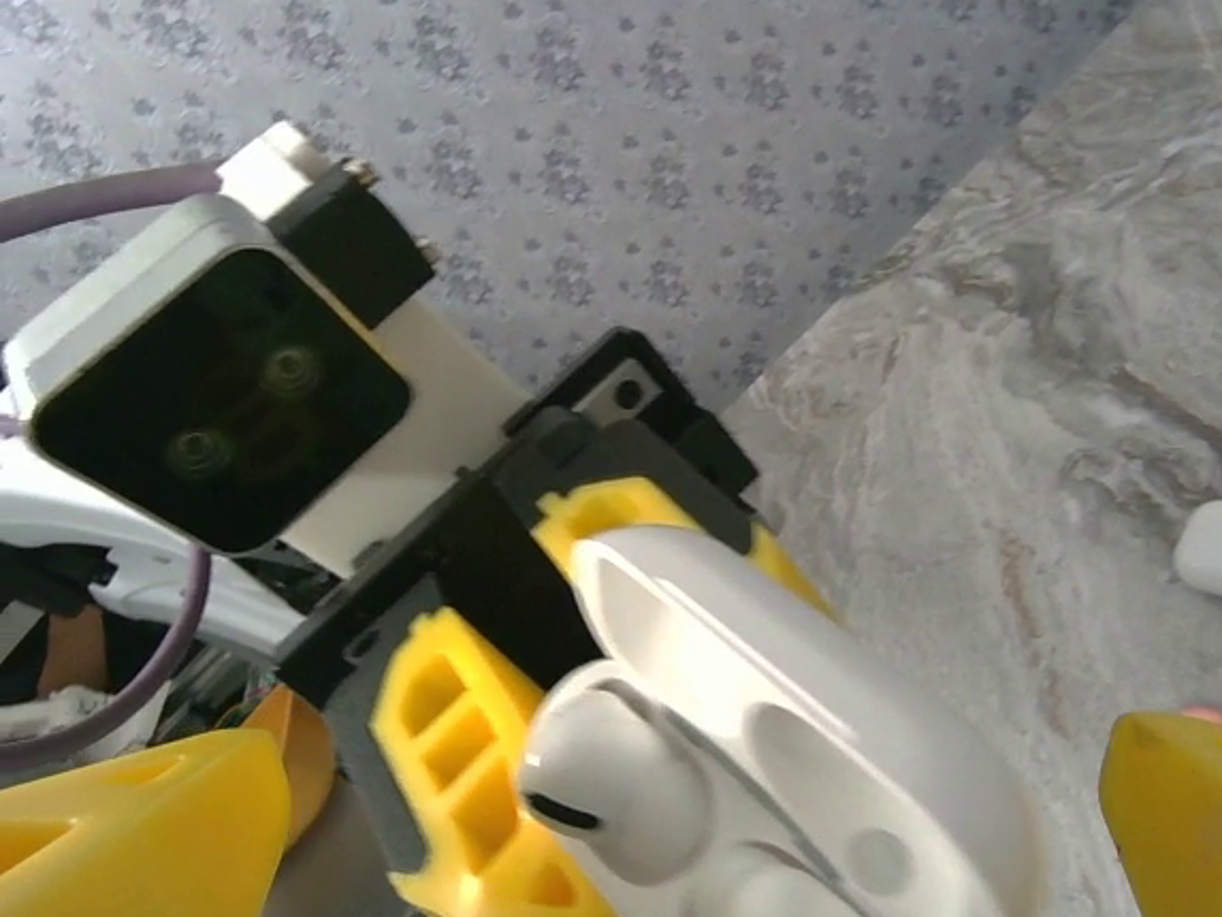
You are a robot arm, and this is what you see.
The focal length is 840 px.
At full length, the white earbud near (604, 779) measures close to 1 inch.
